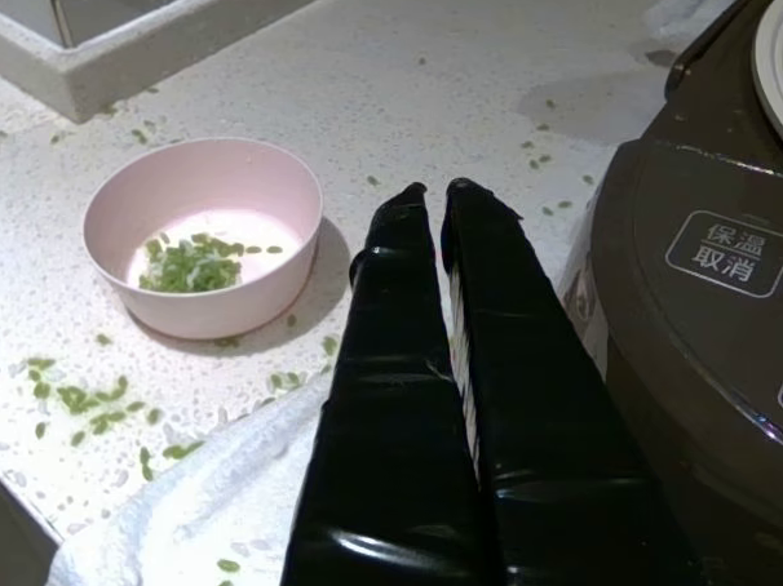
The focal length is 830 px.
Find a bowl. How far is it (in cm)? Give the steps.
Pixel: (221, 186)
Edge pixels: (84, 238), (315, 238)
Size in pixels = 315 - 84 = 231 px
Actual size ≈ 11.6 cm
Depth = focal length · actual size / size in pixels = 830 · 11.6 / 231 = 41.7 cm
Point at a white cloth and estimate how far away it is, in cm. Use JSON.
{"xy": [136, 577], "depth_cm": 31.4}
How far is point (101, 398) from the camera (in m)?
0.382
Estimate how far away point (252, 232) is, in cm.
45.3
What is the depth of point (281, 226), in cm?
45.2
